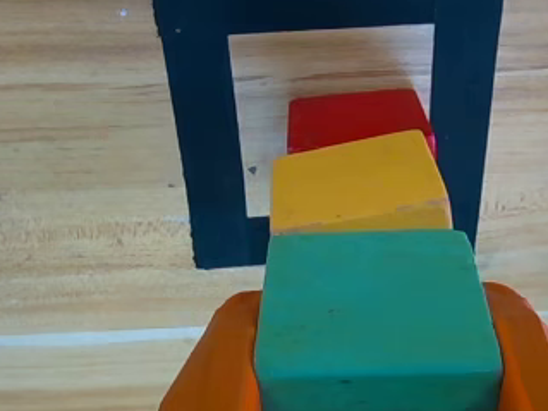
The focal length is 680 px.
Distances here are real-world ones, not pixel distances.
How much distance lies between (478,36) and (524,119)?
0.03 meters

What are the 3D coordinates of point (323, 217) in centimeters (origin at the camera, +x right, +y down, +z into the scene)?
(1.1, 0.3, 15.2)

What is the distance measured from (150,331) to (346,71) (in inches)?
4.93

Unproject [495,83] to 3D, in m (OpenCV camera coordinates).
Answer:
(0.070, -0.039, 0.214)

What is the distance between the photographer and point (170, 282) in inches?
9.96

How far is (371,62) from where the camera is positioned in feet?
0.70

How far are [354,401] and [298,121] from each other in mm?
113

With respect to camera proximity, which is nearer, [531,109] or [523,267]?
[531,109]

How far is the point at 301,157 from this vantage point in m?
0.17

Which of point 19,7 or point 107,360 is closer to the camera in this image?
point 19,7

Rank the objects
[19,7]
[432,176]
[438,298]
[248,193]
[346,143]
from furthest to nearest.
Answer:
[248,193]
[19,7]
[346,143]
[432,176]
[438,298]

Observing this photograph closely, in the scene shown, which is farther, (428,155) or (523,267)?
(523,267)

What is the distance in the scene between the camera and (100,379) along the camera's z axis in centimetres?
27.6

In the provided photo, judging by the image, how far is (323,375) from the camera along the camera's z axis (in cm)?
10.4

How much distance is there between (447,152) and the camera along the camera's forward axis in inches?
8.88

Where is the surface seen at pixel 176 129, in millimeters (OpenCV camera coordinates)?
(-31, -24, 225)

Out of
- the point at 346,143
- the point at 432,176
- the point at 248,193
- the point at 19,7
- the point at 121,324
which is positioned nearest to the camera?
the point at 432,176

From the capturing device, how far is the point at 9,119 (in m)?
0.23

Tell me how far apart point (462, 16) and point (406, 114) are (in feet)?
0.12

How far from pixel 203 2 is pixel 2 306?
0.14m

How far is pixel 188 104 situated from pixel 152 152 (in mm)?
21

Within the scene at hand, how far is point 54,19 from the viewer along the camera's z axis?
0.691 ft

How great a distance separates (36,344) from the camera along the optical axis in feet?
0.88
